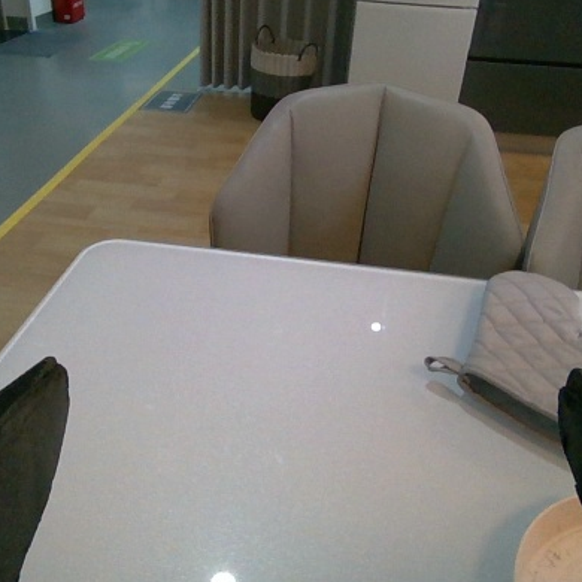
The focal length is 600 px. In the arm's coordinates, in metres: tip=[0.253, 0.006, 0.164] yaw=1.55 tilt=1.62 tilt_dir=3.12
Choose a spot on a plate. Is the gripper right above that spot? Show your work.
Plate: at (560, 561)
Spot straight below the gripper: below the image
Offset right in the image ≈ 0.223 m
Offset up in the image ≈ 0.199 m
Image right, in the arm's axes = (cos(yaw), sin(yaw)) = (cos(1.55), sin(1.55)) = (0.021, 1.000)
Image up, in the arm's axes = (-sin(yaw), cos(yaw)) = (-1.000, 0.021)
Move = offset right · image right + offset up · image up = 0.223 · (0.021, 1.000) + 0.199 · (-1.000, 0.021) = (-0.194, 0.227) m
Target = tip + move = (0.253, 0.006) + (-0.194, 0.227) = (0.059, 0.233) m
Distance to move = √((-0.194)² + 0.227²) = 0.299 m
Lined up (within 0.02 m)? 0.299 ≥ 0.02, so no
